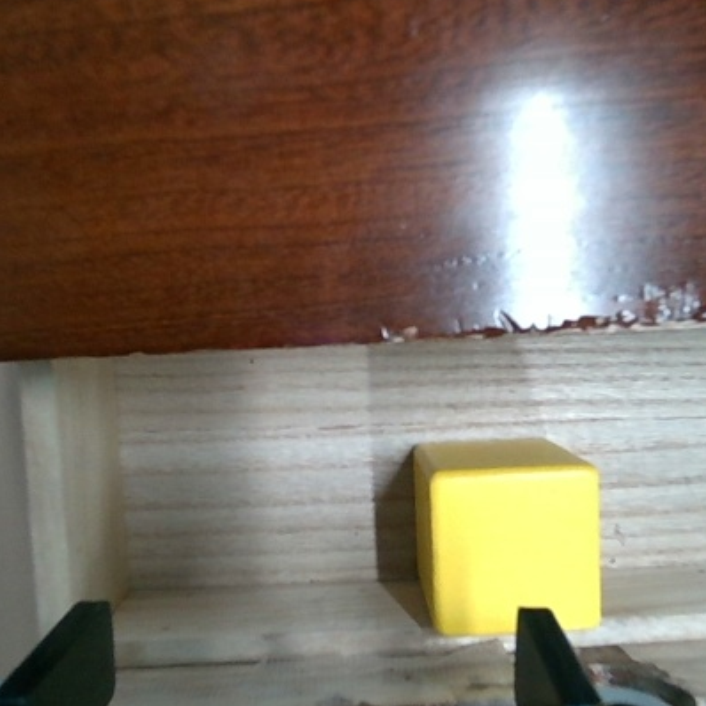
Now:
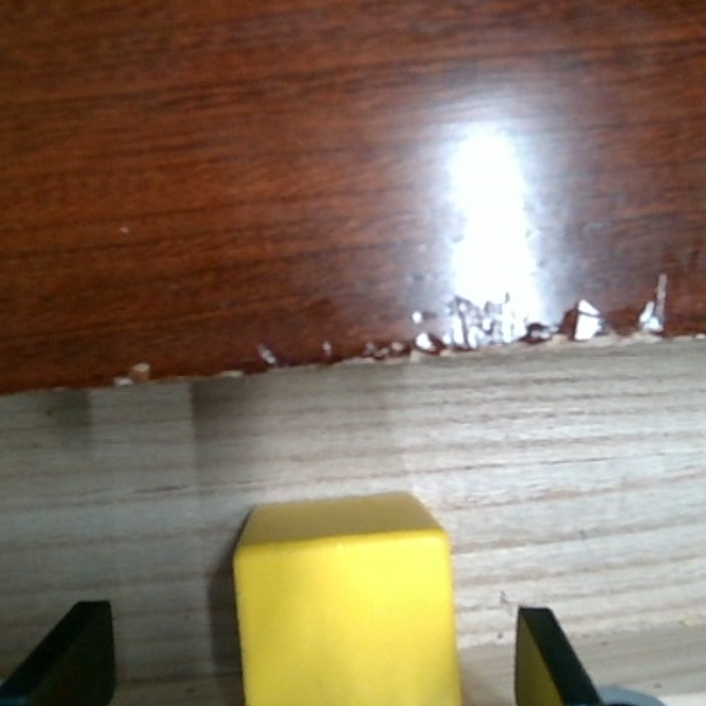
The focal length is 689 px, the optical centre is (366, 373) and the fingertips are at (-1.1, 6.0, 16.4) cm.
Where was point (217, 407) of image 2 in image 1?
[389, 361]
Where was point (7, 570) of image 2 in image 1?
[215, 488]
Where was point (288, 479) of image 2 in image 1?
[444, 423]
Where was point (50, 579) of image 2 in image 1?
[248, 497]
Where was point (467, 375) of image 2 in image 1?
[597, 341]
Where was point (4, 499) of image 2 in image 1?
[213, 430]
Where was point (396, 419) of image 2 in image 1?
[536, 377]
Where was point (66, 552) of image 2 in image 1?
[261, 476]
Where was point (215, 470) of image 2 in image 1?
[384, 414]
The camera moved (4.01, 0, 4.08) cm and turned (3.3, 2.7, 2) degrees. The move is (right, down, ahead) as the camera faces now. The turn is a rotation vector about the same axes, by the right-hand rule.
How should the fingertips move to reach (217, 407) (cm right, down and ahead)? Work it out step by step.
Match in image 1: (389, 361)
Lens distortion: small
Without the rotation = (389, 361) rotated by (-3.3, -2.7, -2) degrees = (357, 400)
Shift in x = 357 - 217 = 140 px
Pixels from centre = 357 - 366 = -9 px
Depth = (focal length × move right - pixels from centre × move ahead) / shift = (689 × 4.01 - (-9) × 4.08) / 140 = (2762.89 - (-36.72)) / 140 = 2799.61 / 140 = 20.0 cm
Right of the camera = (x - centre x) × depth / focal length = (217 - 366) × 20.0 / 689 = -4.3 cm
Down from the camera = (y - centre y) × depth / focal length = (407 - 373) × 20.0 / 689 = 1.0 cm
Offset = (right, down, depth) - fingertips = (-4.3, 1.0, 20.0) - (-1.1, 6.0, 16.4) = (-3.2, -5.0, 3.6) cm
Between the fingers? no
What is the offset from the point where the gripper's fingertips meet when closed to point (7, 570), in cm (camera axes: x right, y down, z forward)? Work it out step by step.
Match in image 1: (215, 488)
Lens distortion: small
Without the rotation = (215, 488) rotated by (-3.3, -2.7, -2) degrees = (184, 537)
Shift in x = 184 - 7 = 177 px
Pixels from centre = 184 - 366 = -182 px
Depth = (focal length × move right - pixels from centre × move ahead) / shift = (689 × 4.01 - (-182) × 4.08) / 177 = (2762.89 - (-742.56)) / 177 = 3505.45 / 177 = 19.8 cm
Right of the camera = (x - centre x) × depth / focal length = (7 - 366) × 19.8 / 689 = -10.3 cm
Down from the camera = (y - centre y) × depth / focal length = (570 - 373) × 19.8 / 689 = 5.7 cm
Offset = (right, down, depth) - fingertips = (-10.3, 5.7, 19.8) - (-1.1, 6.0, 16.4) = (-9.2, -0.3, 3.4) cm
Between the fingers? no
